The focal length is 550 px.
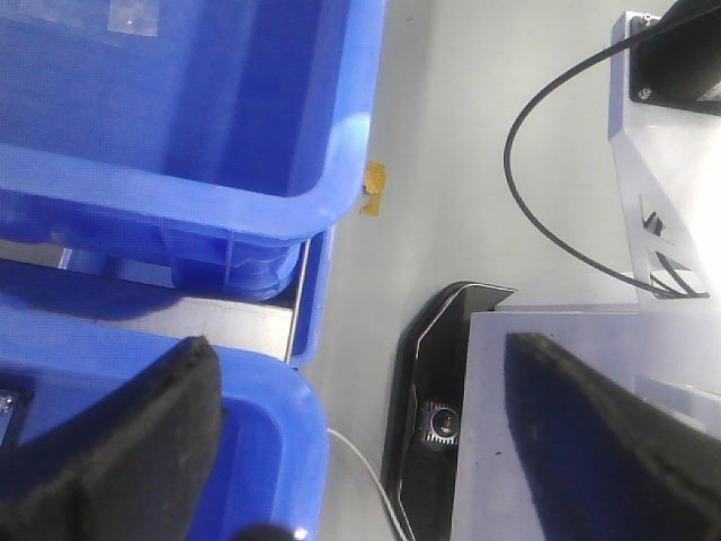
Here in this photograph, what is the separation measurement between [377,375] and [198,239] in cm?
89.0

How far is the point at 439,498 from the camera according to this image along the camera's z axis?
0.952 m

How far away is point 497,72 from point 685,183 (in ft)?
3.034

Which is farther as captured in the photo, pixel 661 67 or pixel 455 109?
pixel 455 109

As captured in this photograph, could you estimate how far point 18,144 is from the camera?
328mm

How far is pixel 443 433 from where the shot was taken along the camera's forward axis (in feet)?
3.021

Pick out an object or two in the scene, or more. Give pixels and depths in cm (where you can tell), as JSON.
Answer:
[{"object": "black cable", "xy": [525, 209]}, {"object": "black mount", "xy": [439, 424], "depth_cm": 92.3}]

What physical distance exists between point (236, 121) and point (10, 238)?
0.177 meters

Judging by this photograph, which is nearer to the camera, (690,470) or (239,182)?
(690,470)

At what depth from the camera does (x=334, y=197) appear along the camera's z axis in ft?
0.652

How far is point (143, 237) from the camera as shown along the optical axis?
9.50 inches

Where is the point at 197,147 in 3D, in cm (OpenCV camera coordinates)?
(-10.6, -6.4, 35.9)

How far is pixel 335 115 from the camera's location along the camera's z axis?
0.682 ft

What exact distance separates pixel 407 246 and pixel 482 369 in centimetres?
35.6

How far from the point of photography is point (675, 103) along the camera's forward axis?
1.434 ft

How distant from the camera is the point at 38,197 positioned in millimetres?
177

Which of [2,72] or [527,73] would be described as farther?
[527,73]

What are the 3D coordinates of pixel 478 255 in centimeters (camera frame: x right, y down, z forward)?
(25.1, 2.1, 118.6)
